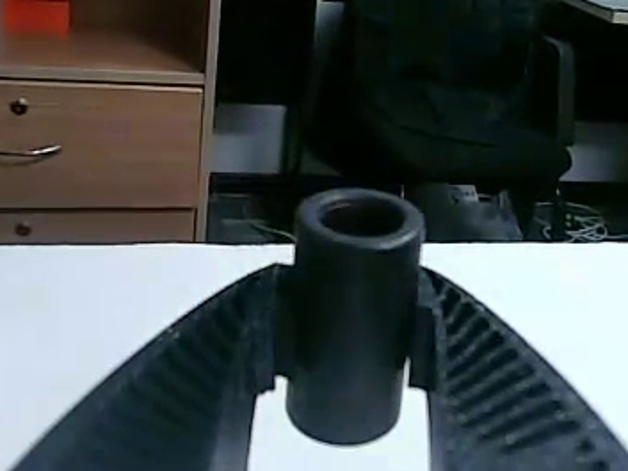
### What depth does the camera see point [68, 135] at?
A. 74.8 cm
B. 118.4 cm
B

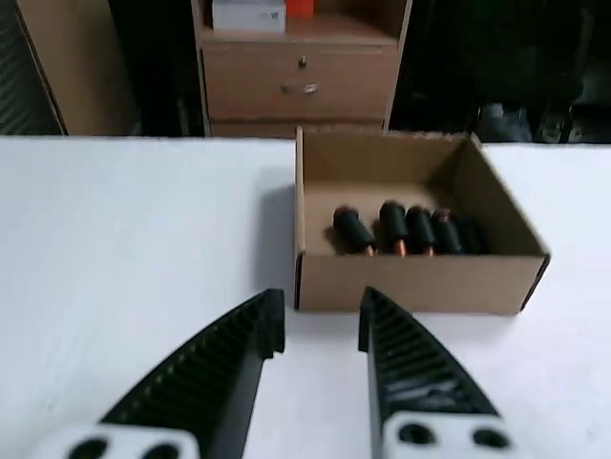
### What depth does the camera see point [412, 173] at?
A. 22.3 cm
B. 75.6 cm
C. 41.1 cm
C

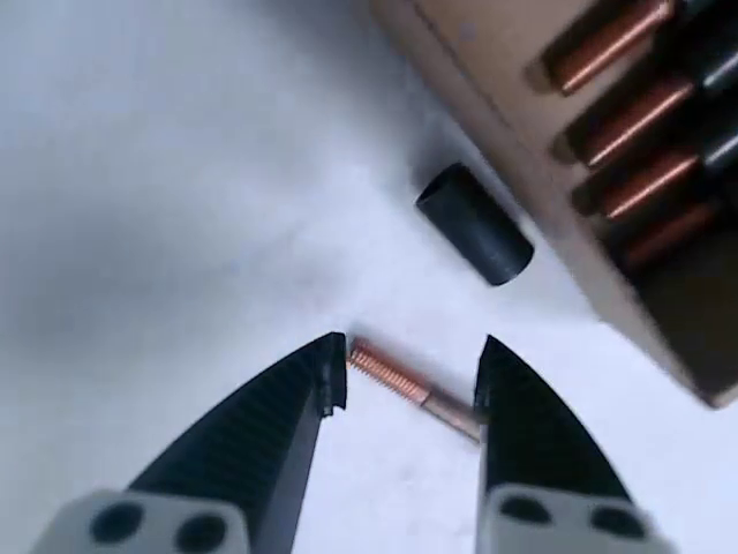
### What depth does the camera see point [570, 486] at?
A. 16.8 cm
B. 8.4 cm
B

